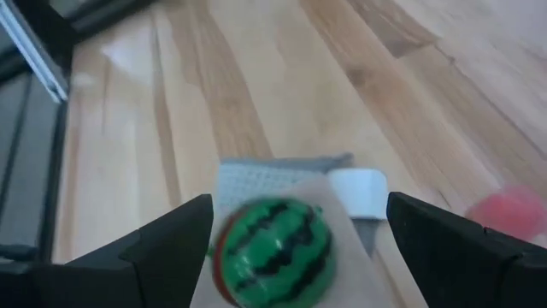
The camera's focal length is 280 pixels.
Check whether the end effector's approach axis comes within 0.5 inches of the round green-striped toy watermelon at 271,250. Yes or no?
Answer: no
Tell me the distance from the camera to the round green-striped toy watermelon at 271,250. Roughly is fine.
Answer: 5 inches
